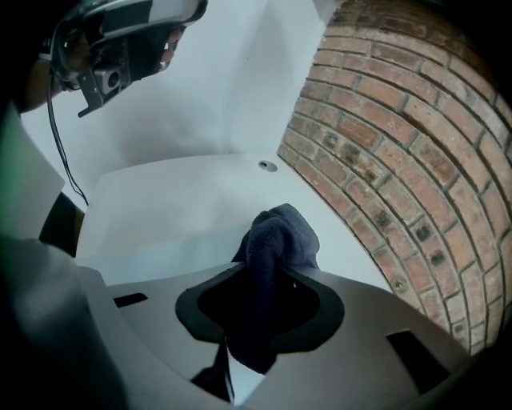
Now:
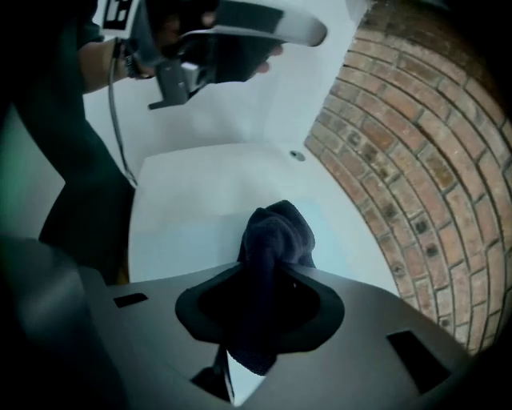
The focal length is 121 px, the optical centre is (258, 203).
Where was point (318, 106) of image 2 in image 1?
[288, 113]
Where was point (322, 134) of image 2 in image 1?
[295, 140]
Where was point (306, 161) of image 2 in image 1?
[279, 171]
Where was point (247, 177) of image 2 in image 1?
[202, 193]
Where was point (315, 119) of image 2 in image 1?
[287, 126]
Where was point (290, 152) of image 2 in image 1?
[261, 162]
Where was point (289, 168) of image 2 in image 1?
[257, 180]
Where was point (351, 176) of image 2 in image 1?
[332, 184]
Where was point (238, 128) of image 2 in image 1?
[200, 139]
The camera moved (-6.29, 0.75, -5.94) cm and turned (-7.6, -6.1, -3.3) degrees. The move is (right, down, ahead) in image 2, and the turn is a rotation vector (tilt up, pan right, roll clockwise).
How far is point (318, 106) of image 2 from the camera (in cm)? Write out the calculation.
Match in image 1: (288, 113)
Lens distortion: too large to triangulate
Depth by eye: about 36.6 cm
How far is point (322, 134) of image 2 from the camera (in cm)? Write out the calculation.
Match in image 1: (295, 140)
Lens distortion: too large to triangulate
Depth by eye: about 40.3 cm
